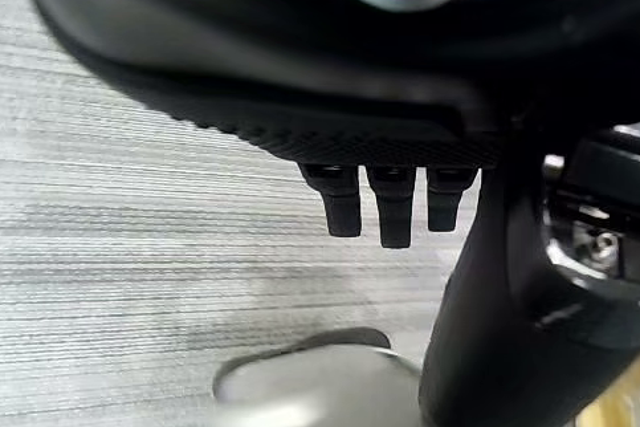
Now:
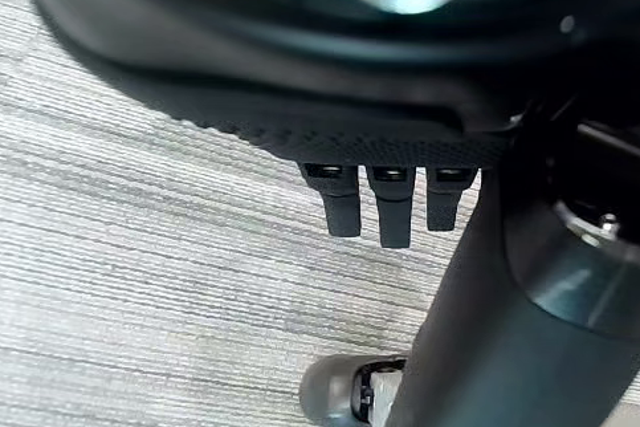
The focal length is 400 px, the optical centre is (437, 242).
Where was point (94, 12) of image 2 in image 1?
on the gripper
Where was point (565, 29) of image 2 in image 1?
on the gripper
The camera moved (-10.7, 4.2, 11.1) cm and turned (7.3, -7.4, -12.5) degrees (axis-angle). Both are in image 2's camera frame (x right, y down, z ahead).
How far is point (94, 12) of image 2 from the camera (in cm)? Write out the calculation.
Match in image 1: it moves with the camera, so can't triangulate
Estimated depth ≈ 4.6 cm
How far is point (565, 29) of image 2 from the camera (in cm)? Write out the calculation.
Match in image 1: it moves with the camera, so can't triangulate
Estimated depth ≈ 4.7 cm
